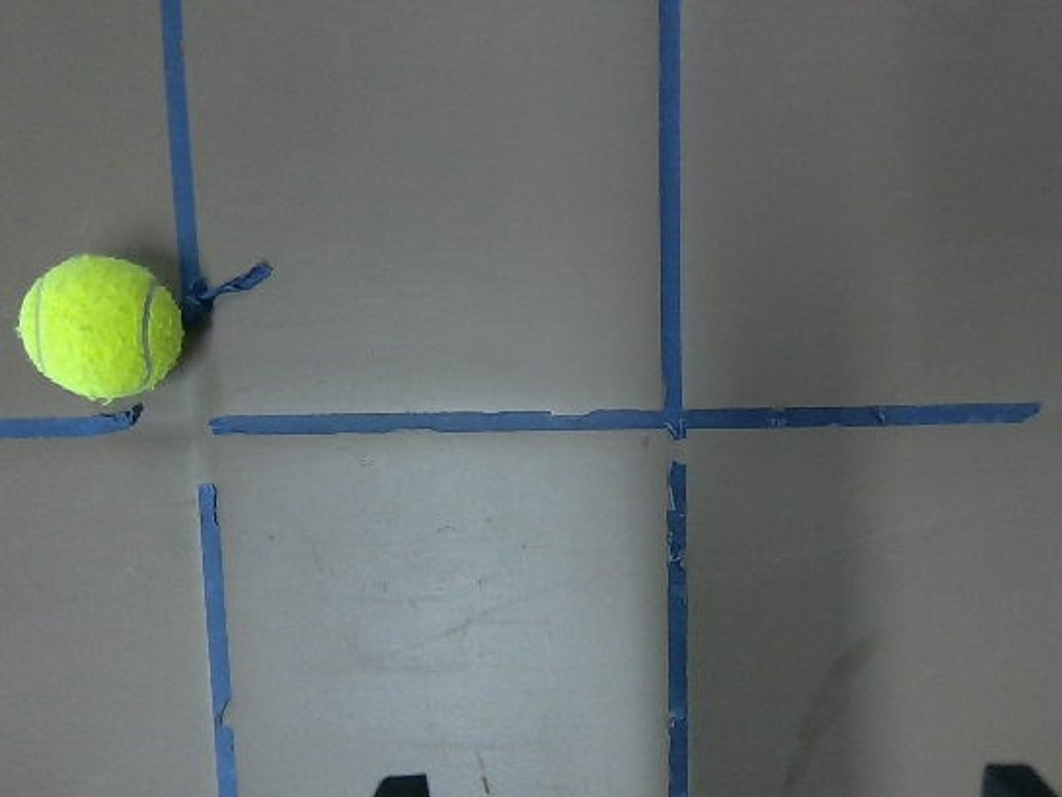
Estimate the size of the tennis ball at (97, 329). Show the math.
Actual size ≈ 6.5 cm
Edge pixels: (48, 379), (153, 275)
Size in pixels = √((153 - 48)² + (379 - 275)²) = 148 px
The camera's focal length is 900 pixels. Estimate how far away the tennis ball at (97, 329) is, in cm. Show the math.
Depth = focal length × actual size / size in pixels = 900 × 6.5 / 148 = 39.5 cm
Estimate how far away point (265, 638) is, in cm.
47.2
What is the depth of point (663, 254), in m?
0.45
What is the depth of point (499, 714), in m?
0.48
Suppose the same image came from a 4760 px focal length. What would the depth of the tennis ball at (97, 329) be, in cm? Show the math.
Depth = focal length × actual size / size in pixels = 4760 × 6.5 / 148 = 209.1 cm
